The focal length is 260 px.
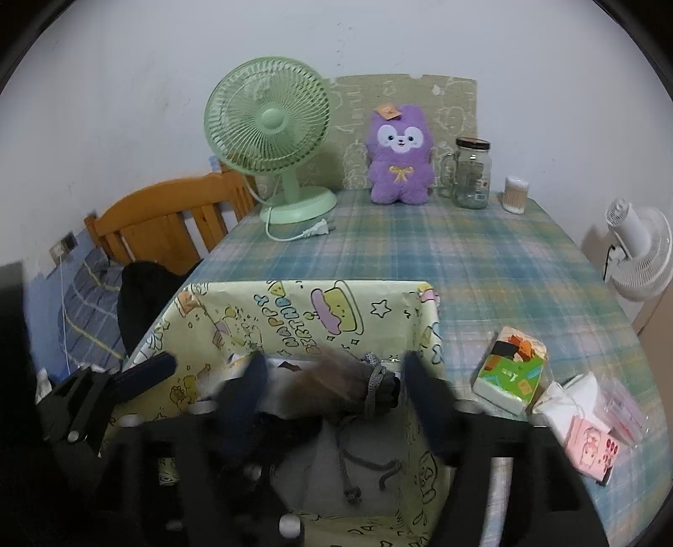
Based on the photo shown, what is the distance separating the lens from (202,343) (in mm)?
202

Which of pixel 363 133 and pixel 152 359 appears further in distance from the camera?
pixel 363 133

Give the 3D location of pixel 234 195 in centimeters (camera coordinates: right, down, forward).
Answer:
(-26.0, -24.8, 60.8)

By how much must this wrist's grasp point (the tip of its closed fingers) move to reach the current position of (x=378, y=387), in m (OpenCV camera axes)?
(0.028, 0.028, 0.033)

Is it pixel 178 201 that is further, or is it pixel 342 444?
pixel 178 201

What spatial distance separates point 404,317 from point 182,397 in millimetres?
180

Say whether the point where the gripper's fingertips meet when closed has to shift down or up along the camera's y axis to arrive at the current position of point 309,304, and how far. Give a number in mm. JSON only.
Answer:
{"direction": "up", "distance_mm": 27}

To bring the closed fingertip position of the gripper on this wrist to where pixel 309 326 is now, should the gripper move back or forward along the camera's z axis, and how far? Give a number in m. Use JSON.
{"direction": "forward", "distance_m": 0.065}

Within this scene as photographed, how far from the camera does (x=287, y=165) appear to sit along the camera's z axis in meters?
0.41

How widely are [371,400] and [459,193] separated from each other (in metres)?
0.45

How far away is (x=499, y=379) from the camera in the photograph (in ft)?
0.56

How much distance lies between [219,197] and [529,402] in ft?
2.46

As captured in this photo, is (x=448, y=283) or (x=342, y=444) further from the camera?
(x=448, y=283)

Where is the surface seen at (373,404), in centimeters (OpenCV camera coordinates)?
(2.6, 7.7, 16.2)

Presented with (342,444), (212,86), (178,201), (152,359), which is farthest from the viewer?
(178,201)

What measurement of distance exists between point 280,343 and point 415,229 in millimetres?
304

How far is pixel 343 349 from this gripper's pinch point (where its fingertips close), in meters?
0.07

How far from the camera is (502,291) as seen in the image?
0.27 meters

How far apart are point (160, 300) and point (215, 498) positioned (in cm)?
81.3

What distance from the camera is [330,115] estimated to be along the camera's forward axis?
14.53 inches

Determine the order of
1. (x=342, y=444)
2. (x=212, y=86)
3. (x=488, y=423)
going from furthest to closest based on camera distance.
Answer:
(x=212, y=86) > (x=342, y=444) > (x=488, y=423)

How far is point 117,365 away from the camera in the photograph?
1.808 ft

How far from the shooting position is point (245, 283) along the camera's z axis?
0.18m

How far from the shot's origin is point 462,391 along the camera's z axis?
7.58 inches

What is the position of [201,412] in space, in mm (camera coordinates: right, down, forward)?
(-44, 40, 70)

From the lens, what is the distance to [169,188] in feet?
2.04

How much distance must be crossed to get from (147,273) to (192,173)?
0.33 meters
